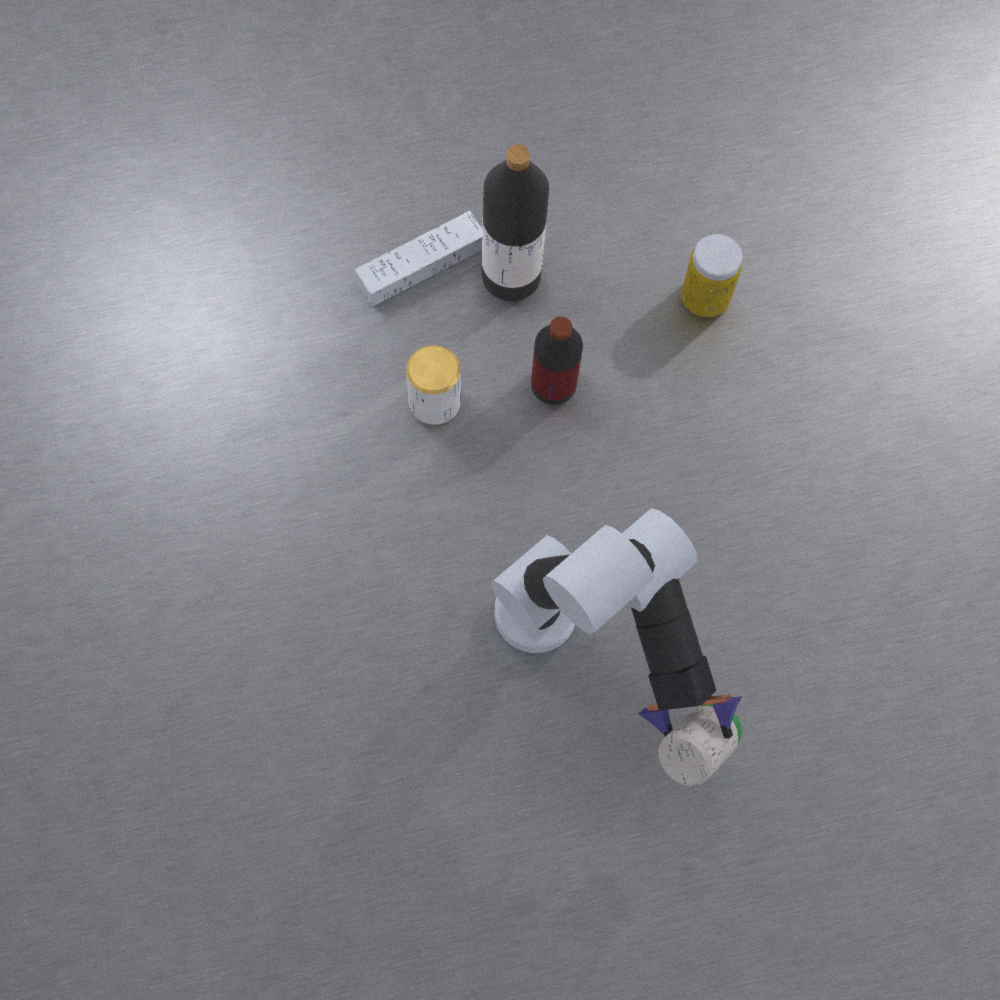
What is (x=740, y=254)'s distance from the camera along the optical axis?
2.13 meters

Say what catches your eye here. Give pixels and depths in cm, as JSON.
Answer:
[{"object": "bottle", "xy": [514, 226], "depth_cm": 203.6}]

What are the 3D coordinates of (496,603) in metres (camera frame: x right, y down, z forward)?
(-0.005, 0.138, 2.028)

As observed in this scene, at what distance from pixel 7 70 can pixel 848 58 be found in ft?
4.31

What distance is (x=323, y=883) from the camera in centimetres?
192.4

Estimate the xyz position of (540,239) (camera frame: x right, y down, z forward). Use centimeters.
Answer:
(5.6, -36.0, 210.4)

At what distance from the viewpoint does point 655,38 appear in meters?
2.40

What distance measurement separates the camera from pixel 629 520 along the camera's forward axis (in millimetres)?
2110

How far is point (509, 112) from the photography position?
2.35m

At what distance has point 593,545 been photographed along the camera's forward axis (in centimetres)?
169.9

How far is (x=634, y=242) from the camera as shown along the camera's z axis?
2.27 m

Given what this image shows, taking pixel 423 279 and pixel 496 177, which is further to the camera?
pixel 423 279

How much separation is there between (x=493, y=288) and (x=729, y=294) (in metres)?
0.34

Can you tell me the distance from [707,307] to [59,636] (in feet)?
3.32

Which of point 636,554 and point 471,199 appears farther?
point 471,199

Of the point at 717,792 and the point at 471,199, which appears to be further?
the point at 471,199

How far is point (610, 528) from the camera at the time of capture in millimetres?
1710

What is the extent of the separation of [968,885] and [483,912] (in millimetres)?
620
